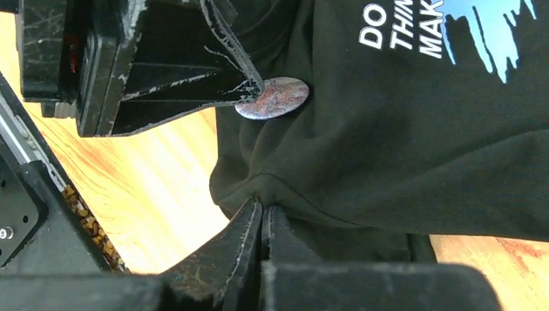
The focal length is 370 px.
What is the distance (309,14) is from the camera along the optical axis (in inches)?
8.38

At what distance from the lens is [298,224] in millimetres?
187

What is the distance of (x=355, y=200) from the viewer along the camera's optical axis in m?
0.178

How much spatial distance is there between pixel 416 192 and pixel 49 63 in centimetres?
15.5

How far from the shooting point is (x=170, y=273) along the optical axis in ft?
0.260

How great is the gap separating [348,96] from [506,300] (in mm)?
135

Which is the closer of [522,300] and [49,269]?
[522,300]

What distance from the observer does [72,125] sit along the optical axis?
30.6 centimetres

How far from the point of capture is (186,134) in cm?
26.7

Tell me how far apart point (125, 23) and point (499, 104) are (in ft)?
0.575

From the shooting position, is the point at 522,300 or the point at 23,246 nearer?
the point at 522,300

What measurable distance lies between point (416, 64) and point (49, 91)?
16.9 centimetres

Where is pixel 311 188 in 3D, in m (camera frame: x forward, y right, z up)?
(0.178, 0.018, -0.016)

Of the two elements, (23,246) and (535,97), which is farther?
(23,246)

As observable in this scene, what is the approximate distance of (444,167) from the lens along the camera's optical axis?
0.176 m

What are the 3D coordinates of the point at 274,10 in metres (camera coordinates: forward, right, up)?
(0.214, 0.000, 0.083)

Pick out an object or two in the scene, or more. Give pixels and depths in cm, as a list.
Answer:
- garment (452, 147): 18.3 cm
- brooch (272, 97): 19.9 cm

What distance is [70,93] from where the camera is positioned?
12.7cm
